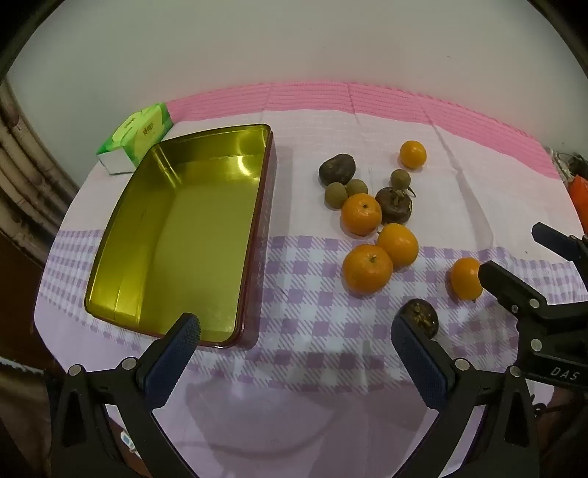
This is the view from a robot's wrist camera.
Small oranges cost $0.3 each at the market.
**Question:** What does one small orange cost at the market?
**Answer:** One small orange costs $0.3.

**Question:** Estimate the distance from the camera to the green tissue pack at (138, 138). Answer in a sentence.
**Answer:** Judging by eye, the green tissue pack at (138, 138) is 28 cm from the camera.

**Question:** Point (238, 198) to the dark fruit at (421, 316), how far? Answer in a sentence.
**Answer:** The real-world distance between point (238, 198) and the dark fruit at (421, 316) is approximately 22 cm.

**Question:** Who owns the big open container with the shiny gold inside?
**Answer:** I can't tell from the photo who owns it.

**Question:** is the camera less than 22 cm away from the dark fruit at (421, 316)
Answer yes or no.
**Answer:** Yes

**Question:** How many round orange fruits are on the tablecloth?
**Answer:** There are five round orange fruits on the tablecloth.

**Question:** What is the true 3D distance from the empty gold-lined toffee tin at (191, 235) to the green tissue pack at (138, 138)? Answer in a sentence.
**Answer:** The green tissue pack at (138, 138) lies at a distance from the empty gold-lined toffee tin at (191, 235) of about 24 cm.

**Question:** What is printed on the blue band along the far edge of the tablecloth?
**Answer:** That band is pink, not blue.

